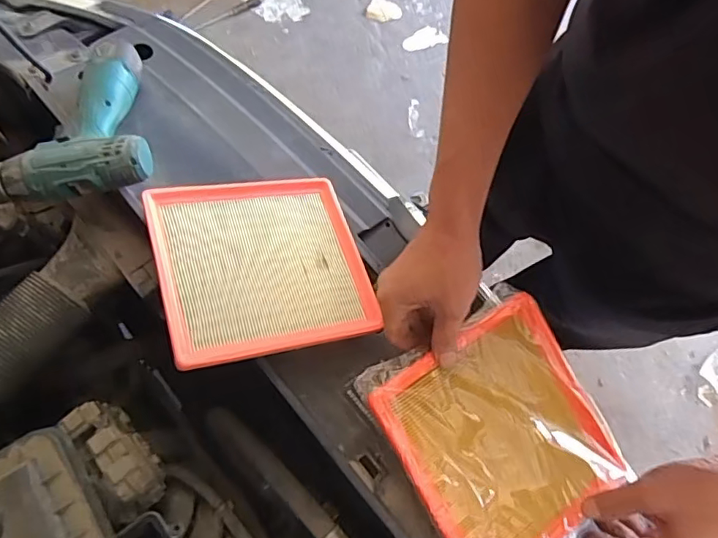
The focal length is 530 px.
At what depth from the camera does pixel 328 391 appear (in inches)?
21.00

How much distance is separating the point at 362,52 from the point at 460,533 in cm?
147.5

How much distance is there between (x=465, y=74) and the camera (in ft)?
1.284

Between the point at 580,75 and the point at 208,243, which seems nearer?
the point at 580,75

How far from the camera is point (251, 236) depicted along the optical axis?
21.96 inches

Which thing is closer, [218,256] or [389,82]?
[218,256]

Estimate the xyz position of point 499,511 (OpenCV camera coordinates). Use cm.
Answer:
(12.6, 21.7, 48.0)

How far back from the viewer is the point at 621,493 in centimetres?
45.0

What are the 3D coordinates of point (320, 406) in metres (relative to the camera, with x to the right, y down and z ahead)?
(-0.038, 0.135, 0.524)

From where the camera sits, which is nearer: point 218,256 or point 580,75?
point 580,75

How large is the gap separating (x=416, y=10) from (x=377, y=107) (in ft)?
1.240

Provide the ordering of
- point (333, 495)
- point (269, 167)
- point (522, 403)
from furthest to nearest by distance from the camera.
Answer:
point (333, 495) → point (269, 167) → point (522, 403)

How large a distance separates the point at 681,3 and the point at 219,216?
0.433m

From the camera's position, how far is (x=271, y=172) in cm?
64.8

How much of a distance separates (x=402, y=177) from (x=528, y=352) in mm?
1023

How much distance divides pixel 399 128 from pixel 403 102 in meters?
0.087

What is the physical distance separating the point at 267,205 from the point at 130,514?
0.338 meters

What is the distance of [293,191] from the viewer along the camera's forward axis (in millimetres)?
594

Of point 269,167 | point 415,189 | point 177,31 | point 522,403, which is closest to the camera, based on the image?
point 522,403

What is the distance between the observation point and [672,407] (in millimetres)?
1314

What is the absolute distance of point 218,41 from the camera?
1.550m

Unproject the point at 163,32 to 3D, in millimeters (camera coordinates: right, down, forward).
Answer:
(-264, -319, 709)

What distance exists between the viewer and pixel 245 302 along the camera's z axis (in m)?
0.513
